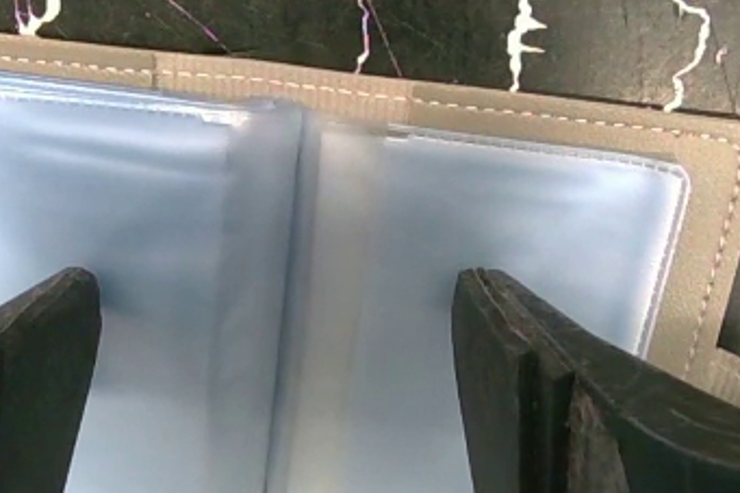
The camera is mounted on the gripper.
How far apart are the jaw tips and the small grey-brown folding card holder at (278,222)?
1.1 cm
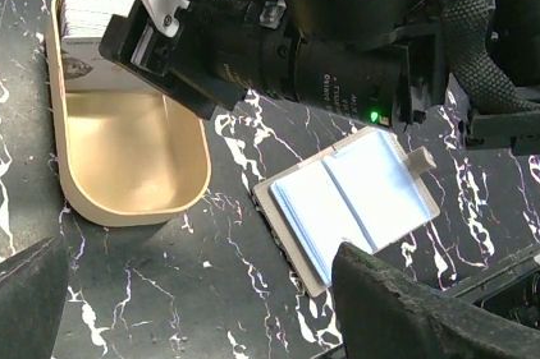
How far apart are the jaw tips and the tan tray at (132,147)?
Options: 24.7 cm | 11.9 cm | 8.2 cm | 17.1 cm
24.7 cm
